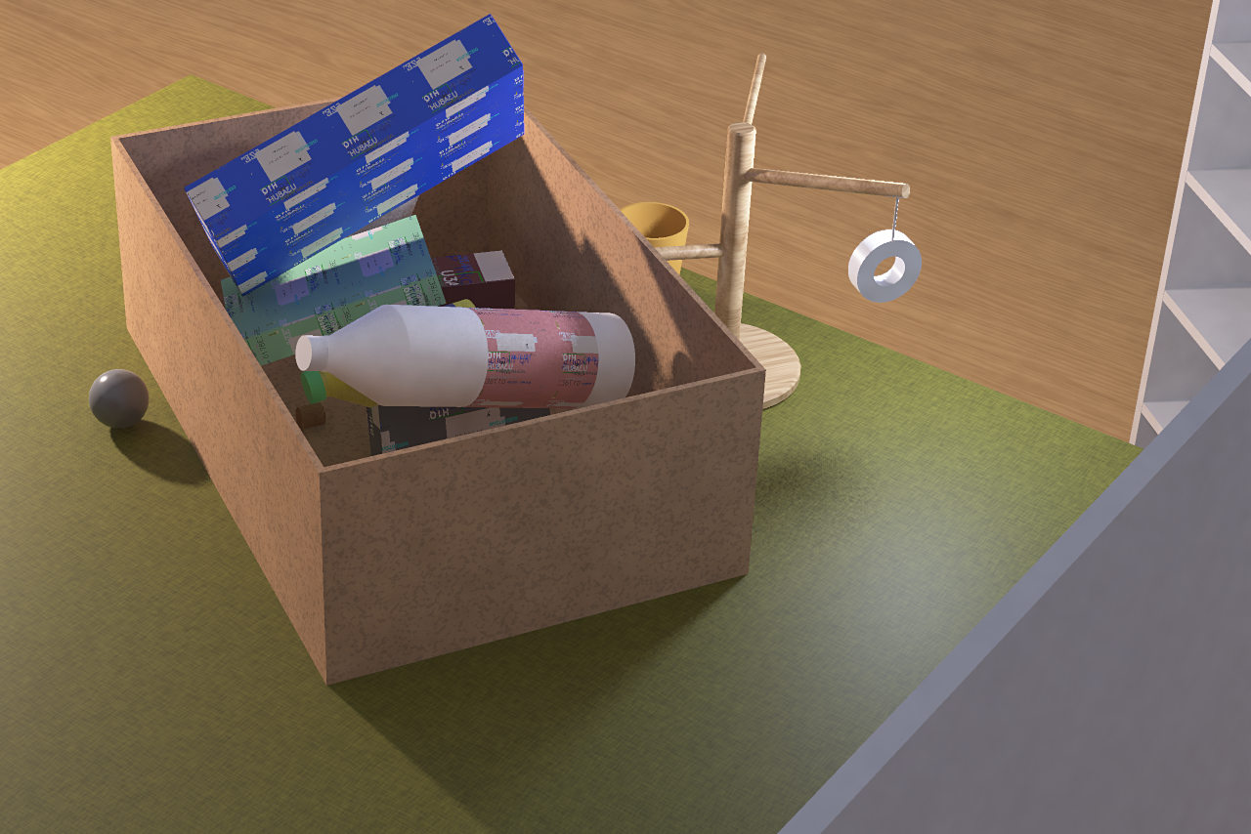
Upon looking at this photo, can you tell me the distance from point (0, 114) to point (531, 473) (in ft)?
8.180

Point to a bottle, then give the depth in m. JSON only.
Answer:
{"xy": [478, 356], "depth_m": 2.160}

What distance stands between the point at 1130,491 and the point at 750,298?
93.3cm

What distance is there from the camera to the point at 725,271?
2.434 metres

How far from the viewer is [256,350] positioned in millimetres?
2247

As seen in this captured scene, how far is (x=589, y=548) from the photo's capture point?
2.142 metres

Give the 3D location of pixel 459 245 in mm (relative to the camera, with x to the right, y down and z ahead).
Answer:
(-176, -182, 2654)

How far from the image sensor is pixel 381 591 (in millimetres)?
2065

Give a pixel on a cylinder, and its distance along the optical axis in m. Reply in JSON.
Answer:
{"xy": [310, 415], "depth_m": 2.387}

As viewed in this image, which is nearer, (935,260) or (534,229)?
(534,229)

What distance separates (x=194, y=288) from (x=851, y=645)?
0.664 metres

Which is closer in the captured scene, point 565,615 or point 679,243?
point 565,615

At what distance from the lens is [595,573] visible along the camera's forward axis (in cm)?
216.1

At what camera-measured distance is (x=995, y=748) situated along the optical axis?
66.14 inches

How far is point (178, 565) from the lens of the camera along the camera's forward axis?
7.283 feet

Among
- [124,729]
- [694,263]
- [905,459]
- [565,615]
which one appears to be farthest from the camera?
[694,263]

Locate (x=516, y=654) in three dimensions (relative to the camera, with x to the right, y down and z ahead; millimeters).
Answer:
(-93, 204, 2138)

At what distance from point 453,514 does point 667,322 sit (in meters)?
0.329

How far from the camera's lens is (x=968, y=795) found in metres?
1.666
